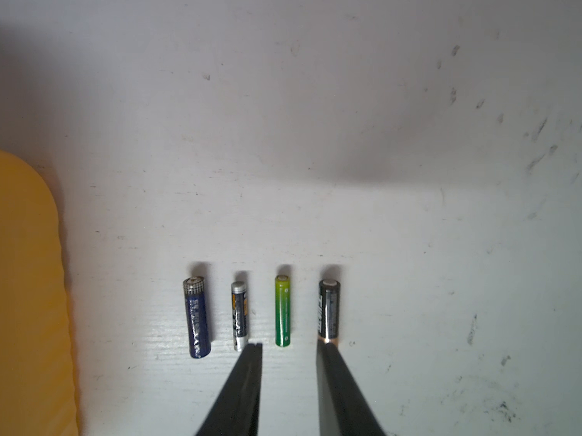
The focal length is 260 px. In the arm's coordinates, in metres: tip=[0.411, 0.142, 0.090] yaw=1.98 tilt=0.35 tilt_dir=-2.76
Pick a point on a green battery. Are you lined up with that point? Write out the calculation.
Green battery: at (282, 280)
Going straight down, the gripper lands at: (285, 281)
Error right in the picture ≈ -0.002 m
Error up in the picture ≈ 0.001 m
Picture right, in the arm's axes = (cos(yaw), sin(yaw)) = (cos(1.98), sin(1.98)) = (-0.398, 0.917)
Picture up, in the arm's axes = (-sin(yaw), cos(yaw)) = (-0.917, -0.398)
Move = error right × picture right + error up × picture up = -0.002 × (-0.398, 0.917) + 0.001 × (-0.917, -0.398) = (0.000, -0.002) m
Target = tip + move = (0.411, 0.142) + (0.000, -0.002) = (0.411, 0.140) m
Length of the move = √(0.000² + (-0.002)²) = 0.002 m
Lined up (within 0.02 m)? 0.002 < 0.02, so yes
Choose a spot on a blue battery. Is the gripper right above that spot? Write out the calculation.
Blue battery: at (200, 346)
Going straight down, the gripper lands at: (285, 281)
Error right in the picture ≈ -0.055 m
Error up in the picture ≈ -0.038 m
Picture right, in the arm's axes = (cos(yaw), sin(yaw)) = (cos(1.98), sin(1.98)) = (-0.398, 0.917)
Picture up, in the arm's axes = (-sin(yaw), cos(yaw)) = (-0.917, -0.398)
Move = error right × picture right + error up × picture up = -0.055 × (-0.398, 0.917) + (-0.038) × (-0.917, -0.398) = (0.057, -0.035) m
Target = tip + move = (0.411, 0.142) + (0.057, -0.035) = (0.468, 0.107) m
Length of the move = √(0.057² + (-0.035)²) = 0.067 m
Lined up (within 0.02 m)? 0.067 ≥ 0.02, so no
